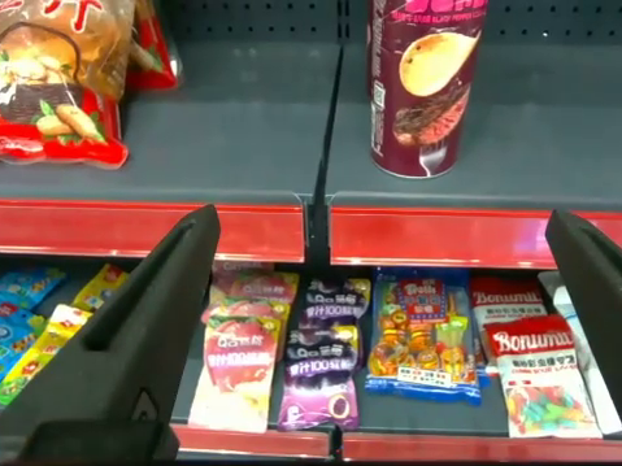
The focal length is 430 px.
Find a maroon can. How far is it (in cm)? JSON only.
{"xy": [425, 30], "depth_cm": 23.4}
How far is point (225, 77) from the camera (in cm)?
42.6
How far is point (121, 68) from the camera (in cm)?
37.2
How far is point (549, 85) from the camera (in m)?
0.41
